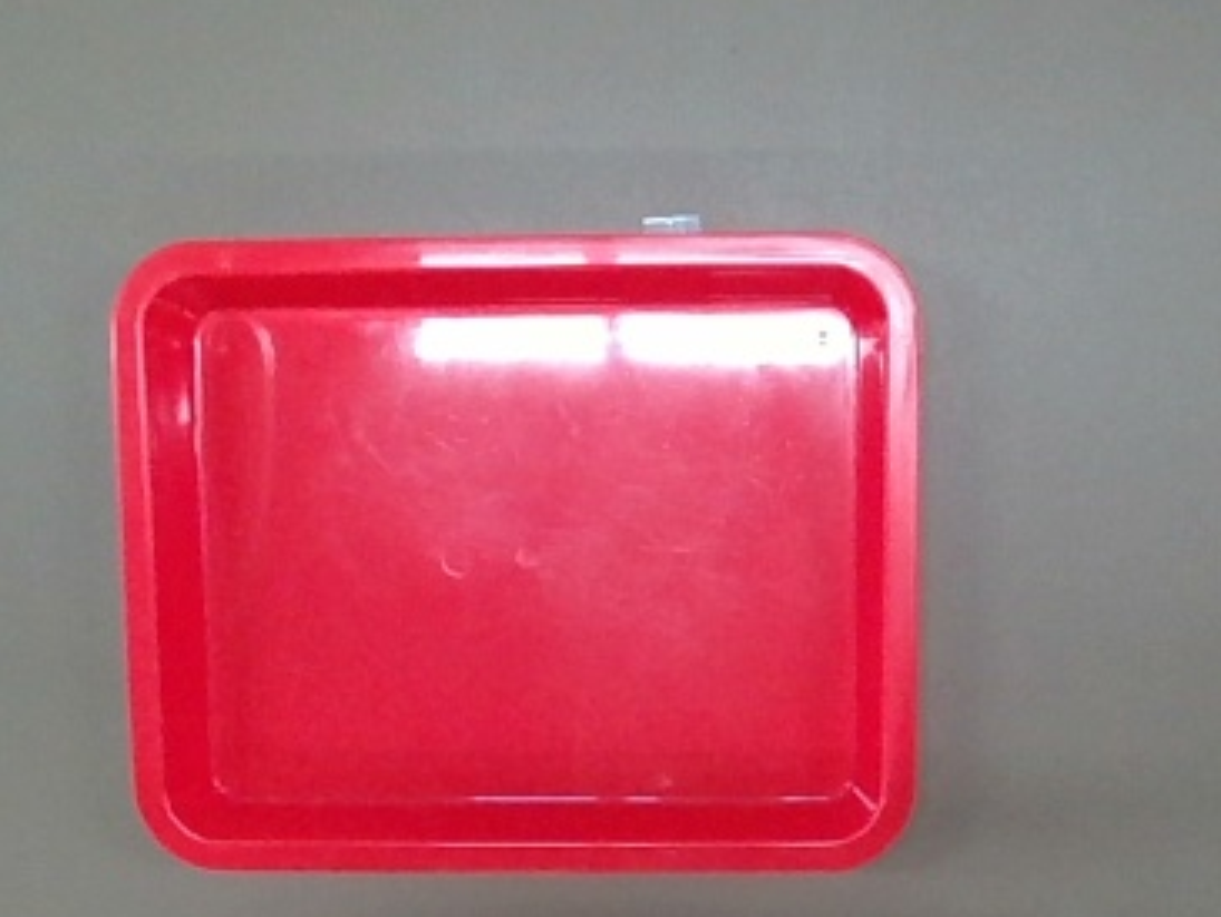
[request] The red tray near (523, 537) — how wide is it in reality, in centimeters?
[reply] 33 cm
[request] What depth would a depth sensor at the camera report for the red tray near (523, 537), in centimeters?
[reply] 56 cm
